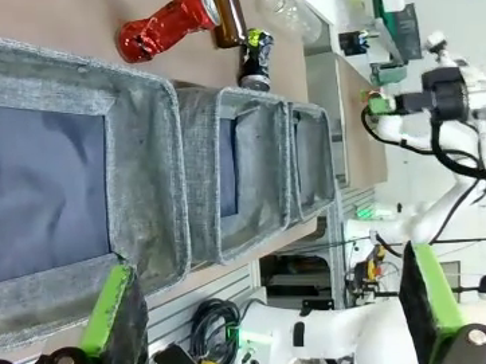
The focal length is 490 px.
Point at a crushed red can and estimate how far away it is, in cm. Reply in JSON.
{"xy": [141, 38], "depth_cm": 57.3}
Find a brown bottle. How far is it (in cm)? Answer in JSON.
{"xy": [234, 38], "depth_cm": 80.3}
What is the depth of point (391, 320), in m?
0.87
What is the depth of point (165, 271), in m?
0.52
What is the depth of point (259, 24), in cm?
100.4
